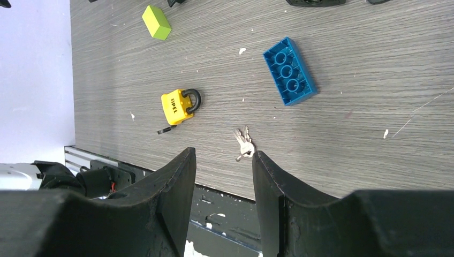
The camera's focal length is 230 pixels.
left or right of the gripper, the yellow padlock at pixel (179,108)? left
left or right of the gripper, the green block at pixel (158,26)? left
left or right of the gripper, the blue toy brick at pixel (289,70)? right
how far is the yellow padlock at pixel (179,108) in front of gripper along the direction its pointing 15.7 cm
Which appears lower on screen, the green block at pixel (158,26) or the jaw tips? the jaw tips
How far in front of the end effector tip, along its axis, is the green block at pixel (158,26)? 27.0 cm
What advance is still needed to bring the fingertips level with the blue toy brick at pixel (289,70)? 12.4 cm
